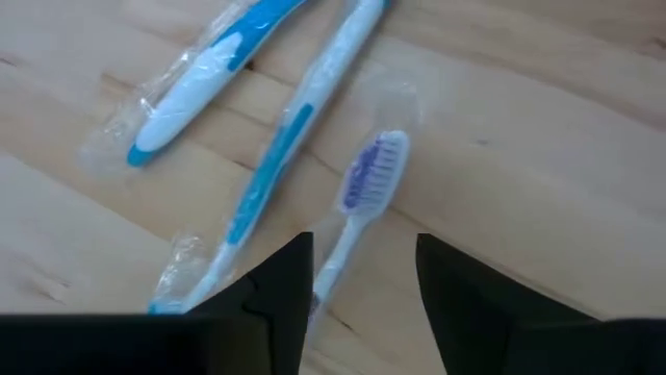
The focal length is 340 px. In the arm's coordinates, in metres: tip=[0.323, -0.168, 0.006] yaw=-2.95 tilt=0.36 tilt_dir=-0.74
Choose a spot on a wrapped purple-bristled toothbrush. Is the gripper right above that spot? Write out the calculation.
Wrapped purple-bristled toothbrush: at (358, 208)
Going straight down, the gripper lands at: (371, 236)
Gap right in the picture: about -0.004 m
Gap up in the picture: about 0.011 m
Picture right, in the arm's axes = (cos(yaw), sin(yaw)) = (cos(-2.95), sin(-2.95)) = (-0.982, -0.190)
Picture up, in the arm's axes = (-sin(yaw), cos(yaw)) = (0.190, -0.982)
Move = gap right * picture right + gap up * picture up = -0.004 * (-0.982, -0.190) + 0.011 * (0.190, -0.982) = (0.006, -0.010) m
Goal = tip + move = (0.323, -0.168) + (0.006, -0.010) = (0.329, -0.178) m
Distance to move = sqrt(0.006^2 + (-0.010)^2) = 0.012 m
Lined up (within 0.02 m)? 0.012 < 0.02, so yes
